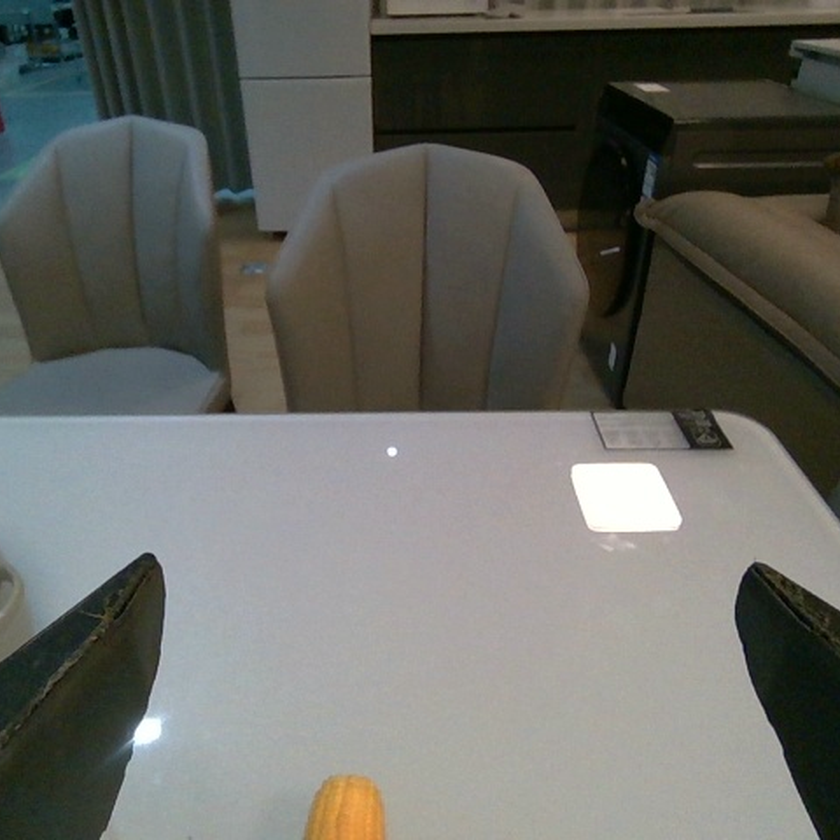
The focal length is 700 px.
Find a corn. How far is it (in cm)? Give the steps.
Position in the image: (347, 809)
Edges: (312, 807), (382, 807)
Apparent size = 382 - 312 = 70 px
Physical size ~ 3.7 cm
Depth = focal length * physical size / apparent size = 700 * 3.7 / 70 = 37.0 cm
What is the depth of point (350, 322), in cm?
111.4
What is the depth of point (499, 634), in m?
0.543
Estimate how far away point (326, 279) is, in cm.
105.6
